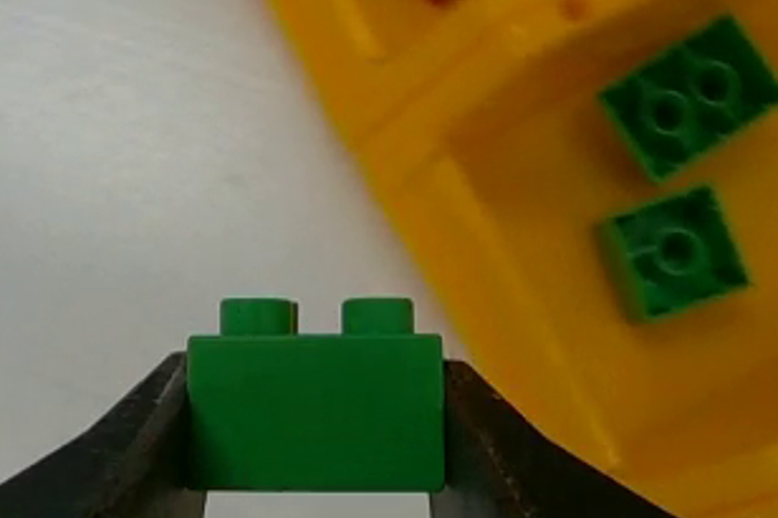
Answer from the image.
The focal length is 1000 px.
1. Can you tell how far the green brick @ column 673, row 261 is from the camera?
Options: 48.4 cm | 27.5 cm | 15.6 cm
27.5 cm
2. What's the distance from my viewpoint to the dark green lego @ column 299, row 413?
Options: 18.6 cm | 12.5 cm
12.5 cm
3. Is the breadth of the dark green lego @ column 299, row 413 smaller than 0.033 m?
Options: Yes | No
Yes
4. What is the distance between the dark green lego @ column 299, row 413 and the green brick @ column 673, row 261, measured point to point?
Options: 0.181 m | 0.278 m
0.181 m
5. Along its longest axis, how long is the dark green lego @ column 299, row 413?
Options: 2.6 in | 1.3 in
1.3 in
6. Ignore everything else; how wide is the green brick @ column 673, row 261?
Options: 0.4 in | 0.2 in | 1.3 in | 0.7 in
1.3 in
